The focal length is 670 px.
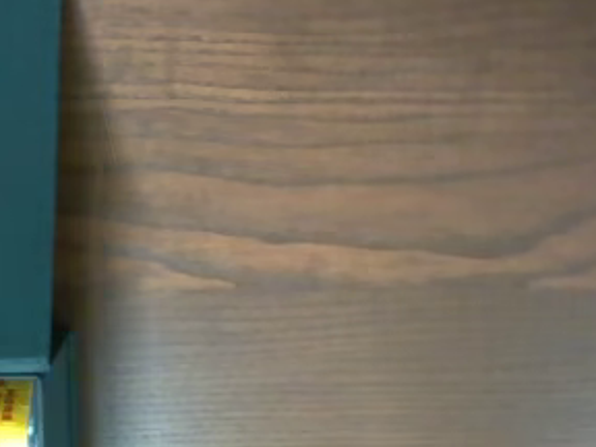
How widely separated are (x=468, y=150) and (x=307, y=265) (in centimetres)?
9.0

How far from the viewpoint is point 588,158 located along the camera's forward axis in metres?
0.34

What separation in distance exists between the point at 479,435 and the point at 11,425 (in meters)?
0.22

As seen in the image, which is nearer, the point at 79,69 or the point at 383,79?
the point at 79,69

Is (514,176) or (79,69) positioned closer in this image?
(79,69)

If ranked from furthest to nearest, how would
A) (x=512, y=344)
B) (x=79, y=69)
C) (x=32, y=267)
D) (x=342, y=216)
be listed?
(x=512, y=344) → (x=342, y=216) → (x=79, y=69) → (x=32, y=267)

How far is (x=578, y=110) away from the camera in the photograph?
34.0cm

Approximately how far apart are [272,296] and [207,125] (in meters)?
0.08

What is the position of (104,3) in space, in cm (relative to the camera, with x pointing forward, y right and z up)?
(28.7, -8.4, 9.6)

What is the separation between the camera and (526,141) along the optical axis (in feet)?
1.10

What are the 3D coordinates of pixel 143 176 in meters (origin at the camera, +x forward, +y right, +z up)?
(0.293, -0.068, 0.021)

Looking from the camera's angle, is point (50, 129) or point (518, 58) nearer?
point (50, 129)

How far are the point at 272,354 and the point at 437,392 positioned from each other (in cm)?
8.1

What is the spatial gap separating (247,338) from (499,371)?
121 millimetres

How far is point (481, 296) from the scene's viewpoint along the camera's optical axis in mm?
333

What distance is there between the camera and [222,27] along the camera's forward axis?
30.0 cm

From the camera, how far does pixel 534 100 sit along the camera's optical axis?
13.18 inches

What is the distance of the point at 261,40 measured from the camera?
0.30m

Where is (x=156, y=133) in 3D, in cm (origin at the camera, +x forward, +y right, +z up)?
(29.4, -6.3, 4.0)

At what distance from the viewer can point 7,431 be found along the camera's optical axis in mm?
219

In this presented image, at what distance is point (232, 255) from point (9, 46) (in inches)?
5.10

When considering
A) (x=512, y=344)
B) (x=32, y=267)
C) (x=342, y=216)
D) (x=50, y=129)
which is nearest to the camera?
(x=32, y=267)

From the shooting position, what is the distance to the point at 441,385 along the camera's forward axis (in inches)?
12.99
